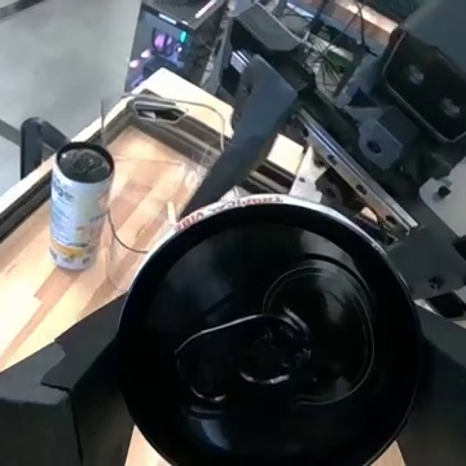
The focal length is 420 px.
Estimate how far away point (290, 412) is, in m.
0.080
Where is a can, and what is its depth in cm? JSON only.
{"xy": [84, 162], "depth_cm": 39.6}
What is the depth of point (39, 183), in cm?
54.0
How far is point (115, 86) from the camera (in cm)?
209.5
